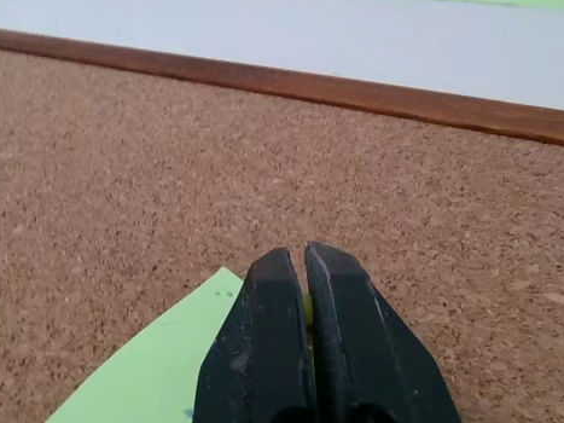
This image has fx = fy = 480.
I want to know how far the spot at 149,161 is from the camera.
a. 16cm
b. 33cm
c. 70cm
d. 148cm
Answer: a
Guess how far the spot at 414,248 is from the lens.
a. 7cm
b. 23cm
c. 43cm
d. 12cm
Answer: d
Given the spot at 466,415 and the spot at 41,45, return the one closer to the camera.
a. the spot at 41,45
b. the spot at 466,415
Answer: b
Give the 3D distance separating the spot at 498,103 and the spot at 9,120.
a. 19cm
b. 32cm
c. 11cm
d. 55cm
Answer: a
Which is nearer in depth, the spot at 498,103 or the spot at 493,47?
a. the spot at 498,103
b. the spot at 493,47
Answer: a
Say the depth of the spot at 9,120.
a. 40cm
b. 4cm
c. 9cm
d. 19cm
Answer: d
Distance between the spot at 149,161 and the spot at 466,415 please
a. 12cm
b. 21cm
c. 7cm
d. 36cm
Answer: a
